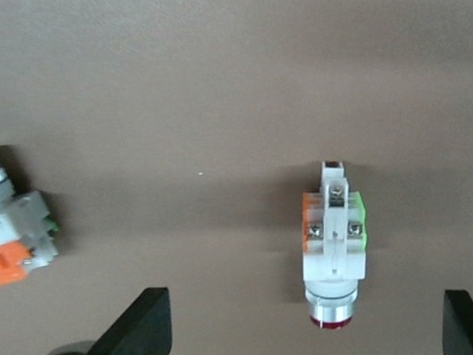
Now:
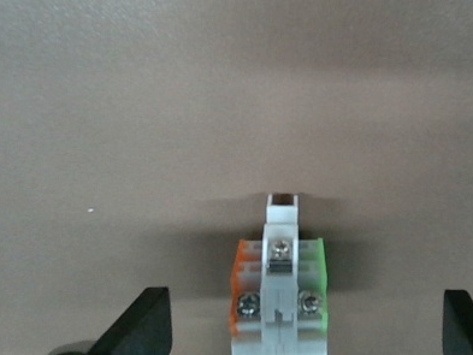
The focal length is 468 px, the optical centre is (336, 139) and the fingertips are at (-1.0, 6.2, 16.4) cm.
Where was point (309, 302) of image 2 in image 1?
[354, 227]
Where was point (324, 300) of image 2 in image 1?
[363, 227]
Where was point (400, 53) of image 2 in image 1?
[416, 56]
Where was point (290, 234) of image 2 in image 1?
[341, 183]
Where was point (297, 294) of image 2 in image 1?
[347, 221]
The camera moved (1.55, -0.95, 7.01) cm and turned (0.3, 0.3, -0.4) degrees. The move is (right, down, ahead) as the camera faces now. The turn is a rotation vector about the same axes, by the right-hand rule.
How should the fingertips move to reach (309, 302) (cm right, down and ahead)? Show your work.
In image 1: (354, 227)
Lens distortion: small
Corrected for the turn = (354, 227) rotated by (-0.3, -0.3, 0.4) degrees = (351, 230)
Disparity in y = 230 − 302 = -72 px
Pixels from centre = 230 − 139 = 91 px
Depth = (focal length × move down − pixels from centre × move ahead) / disparity = (468 × (-0.95) − 91 × 7.01) / (-72) = (-444.6 − 637.91) / (-72) = -1082.51 / (-72) = 15.0 cm
Right of the camera = (x − centre x) × depth / focal length = (309 − 336) × 15.0 / 468 = -0.9 cm
Down from the camera = (y − centre y) × depth / focal length = (302 − 139) × 15.0 / 468 = 5.2 cm
From the fingertips = (right, down, depth) − fingertips = (-0.9, 5.2, 15.0) − (-1.0, 6.2, 16.4) = (0.1, -1.0, -1.4) cm
Would the fingertips close on that exact spot? maybe
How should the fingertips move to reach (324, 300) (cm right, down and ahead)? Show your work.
In image 1: (363, 227)
Lens distortion: small
Corrected for the turn = (363, 227) rotated by (-0.3, -0.3, 0.4) degrees = (360, 230)
Disparity in y = 230 − 300 = -70 px
Pixels from centre = 230 − 139 = 91 px
Depth = (focal length × move down − pixels from centre × move ahead) / disparity = (468 × (-0.95) − 91 × 7.01) / (-70) = (-444.6 − 637.91) / (-70) = -1082.51 / (-70) = 15.5 cm
Right of the camera = (x − centre x) × depth / focal length = (324 − 336) × 15.5 / 468 = -0.4 cm
Down from the camera = (y − centre y) × depth / focal length = (300 − 139) × 15.5 / 468 = 5.3 cm
From the fingertips = (right, down, depth) − fingertips = (-0.4, 5.3, 15.5) − (-1.0, 6.2, 16.4) = (0.6, -0.9, -0.9) cm
Would the fingertips close on that exact spot? yes
